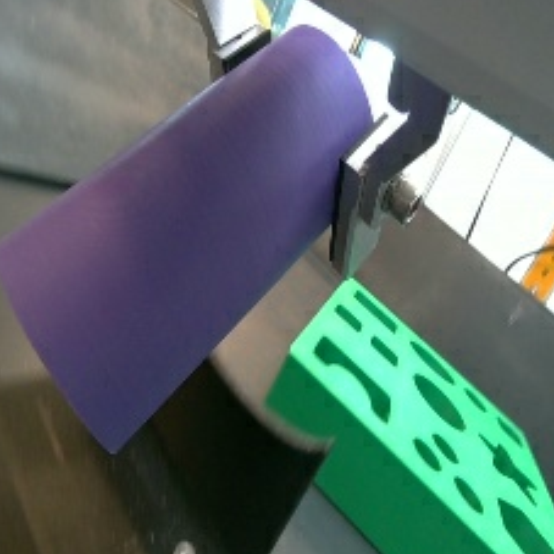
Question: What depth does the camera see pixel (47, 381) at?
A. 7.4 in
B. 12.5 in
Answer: A. 7.4 in

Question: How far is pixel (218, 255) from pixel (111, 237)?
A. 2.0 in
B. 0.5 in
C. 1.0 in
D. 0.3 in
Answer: C. 1.0 in

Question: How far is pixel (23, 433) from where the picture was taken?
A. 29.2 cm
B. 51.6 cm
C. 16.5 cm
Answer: C. 16.5 cm

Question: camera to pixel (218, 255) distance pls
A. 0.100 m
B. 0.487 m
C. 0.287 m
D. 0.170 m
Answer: A. 0.100 m

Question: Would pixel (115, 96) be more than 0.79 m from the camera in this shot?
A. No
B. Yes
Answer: A. No

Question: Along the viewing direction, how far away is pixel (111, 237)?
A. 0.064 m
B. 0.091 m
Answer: B. 0.091 m

